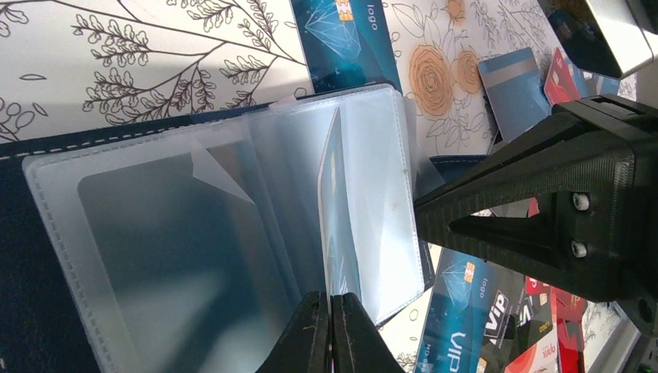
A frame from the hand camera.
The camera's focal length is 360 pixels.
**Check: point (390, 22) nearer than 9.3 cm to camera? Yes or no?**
no

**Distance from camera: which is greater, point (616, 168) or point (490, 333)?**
point (490, 333)

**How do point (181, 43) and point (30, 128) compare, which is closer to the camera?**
point (30, 128)

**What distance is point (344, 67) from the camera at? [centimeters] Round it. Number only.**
15

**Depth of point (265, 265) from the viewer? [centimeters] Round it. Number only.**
11

